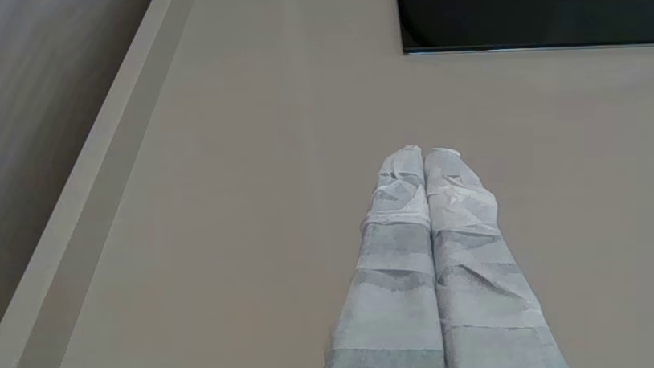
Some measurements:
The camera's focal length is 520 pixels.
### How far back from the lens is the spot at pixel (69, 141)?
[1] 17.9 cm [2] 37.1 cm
2

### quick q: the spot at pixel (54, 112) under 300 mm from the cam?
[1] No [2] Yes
1

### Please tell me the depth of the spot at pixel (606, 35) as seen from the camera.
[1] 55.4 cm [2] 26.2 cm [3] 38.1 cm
3

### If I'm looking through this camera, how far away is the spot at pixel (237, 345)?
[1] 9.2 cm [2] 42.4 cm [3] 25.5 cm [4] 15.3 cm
3

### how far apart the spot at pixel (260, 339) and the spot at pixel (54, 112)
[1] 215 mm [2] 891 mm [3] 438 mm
1

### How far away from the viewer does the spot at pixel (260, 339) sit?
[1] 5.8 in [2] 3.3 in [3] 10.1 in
3

